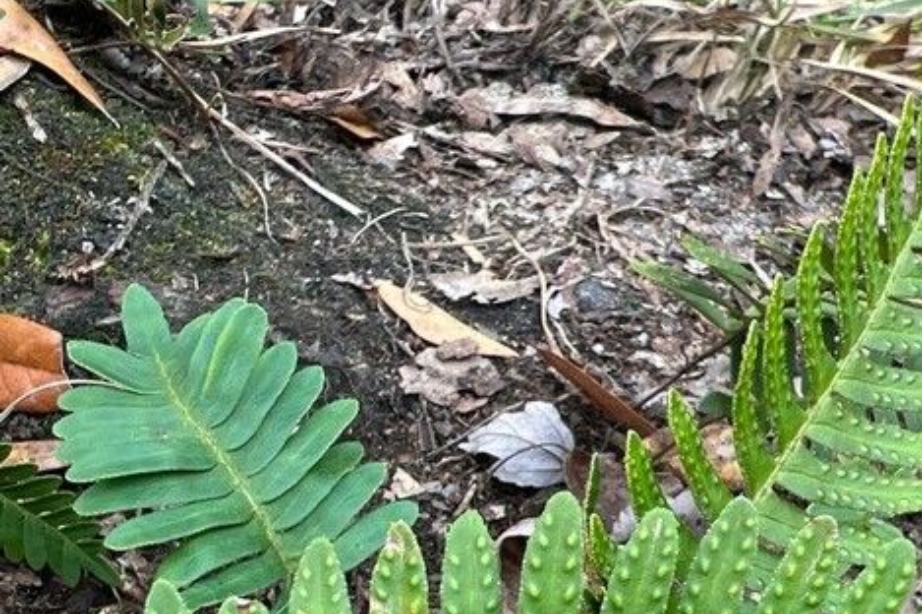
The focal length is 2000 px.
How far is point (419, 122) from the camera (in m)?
0.62
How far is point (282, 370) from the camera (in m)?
0.46
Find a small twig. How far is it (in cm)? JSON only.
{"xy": [254, 140], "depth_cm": 57.9}
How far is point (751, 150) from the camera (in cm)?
65.7
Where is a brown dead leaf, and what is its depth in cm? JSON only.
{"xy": [535, 107], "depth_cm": 64.4}
